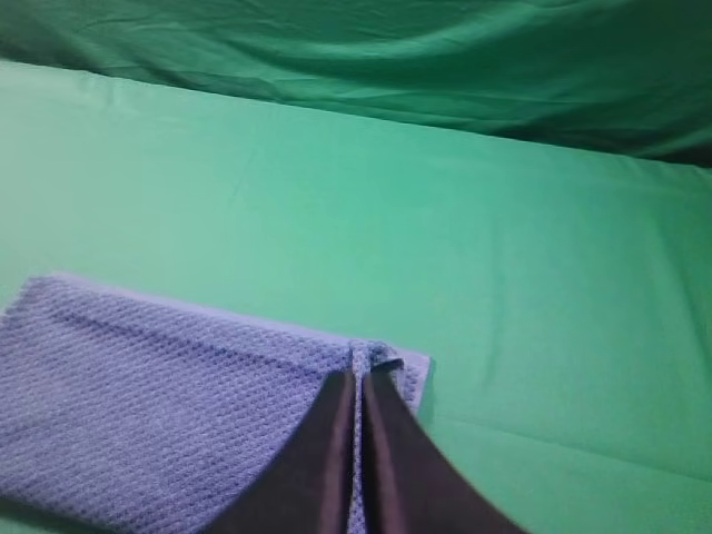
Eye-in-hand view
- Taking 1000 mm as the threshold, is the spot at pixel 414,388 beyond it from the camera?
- Nope
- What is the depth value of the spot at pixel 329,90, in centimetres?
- 69.8 cm
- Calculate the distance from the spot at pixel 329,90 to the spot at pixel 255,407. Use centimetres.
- 41.5 cm
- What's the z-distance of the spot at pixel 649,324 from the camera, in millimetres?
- 521 mm
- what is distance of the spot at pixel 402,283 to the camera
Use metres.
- 0.555 m
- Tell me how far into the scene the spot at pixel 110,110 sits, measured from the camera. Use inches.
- 27.9 in
